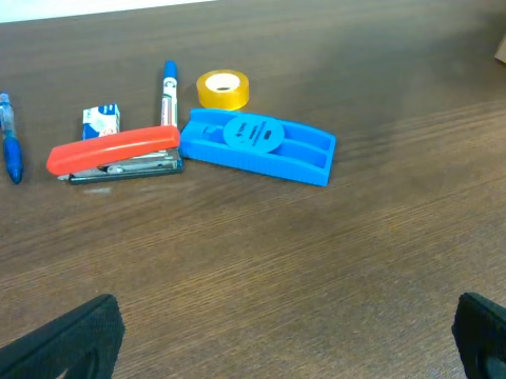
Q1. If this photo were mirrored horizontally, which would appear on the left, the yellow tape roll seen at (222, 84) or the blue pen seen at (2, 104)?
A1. The yellow tape roll.

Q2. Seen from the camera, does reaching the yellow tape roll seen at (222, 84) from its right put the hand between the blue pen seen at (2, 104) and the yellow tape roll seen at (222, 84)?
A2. No.

